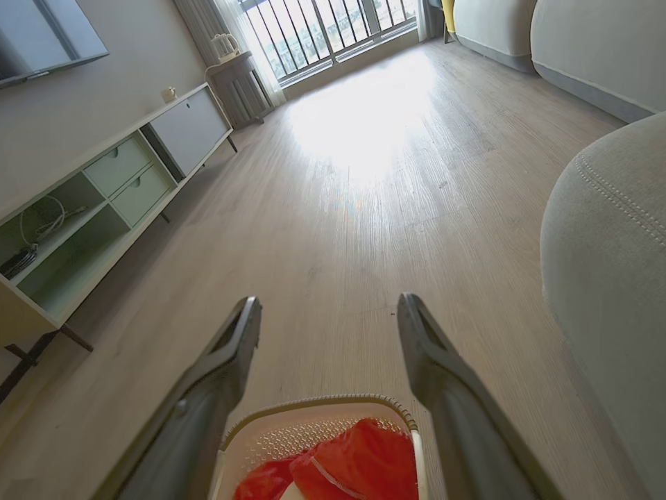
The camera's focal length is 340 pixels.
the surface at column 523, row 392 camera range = 0.539 m
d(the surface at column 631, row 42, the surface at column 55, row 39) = 2.402 m
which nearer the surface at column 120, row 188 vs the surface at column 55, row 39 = the surface at column 120, row 188
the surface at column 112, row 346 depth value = 1.117 m
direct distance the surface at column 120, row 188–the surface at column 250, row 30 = 2.404 m
